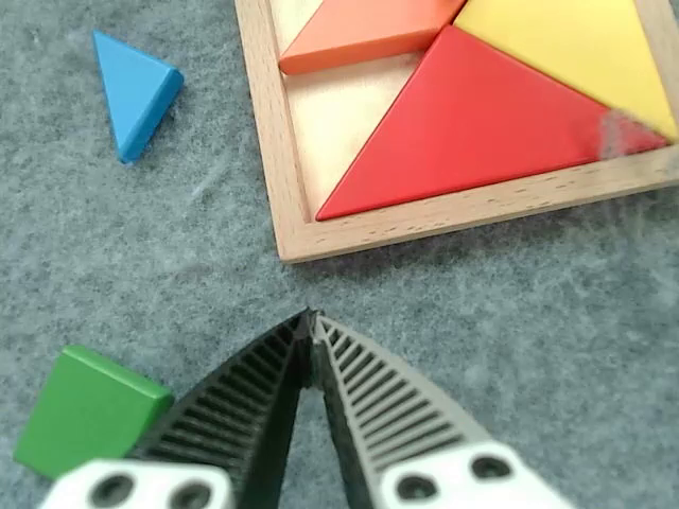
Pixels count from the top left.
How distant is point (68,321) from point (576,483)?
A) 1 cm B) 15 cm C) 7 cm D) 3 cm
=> B
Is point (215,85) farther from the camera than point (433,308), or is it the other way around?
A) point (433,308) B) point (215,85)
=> B
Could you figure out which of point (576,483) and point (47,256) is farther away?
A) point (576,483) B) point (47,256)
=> B
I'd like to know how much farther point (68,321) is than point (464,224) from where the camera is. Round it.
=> 2 cm
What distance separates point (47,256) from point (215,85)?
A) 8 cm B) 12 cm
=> A
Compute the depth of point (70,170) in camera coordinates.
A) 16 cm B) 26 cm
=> A
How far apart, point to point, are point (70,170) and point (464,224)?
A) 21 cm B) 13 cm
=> B
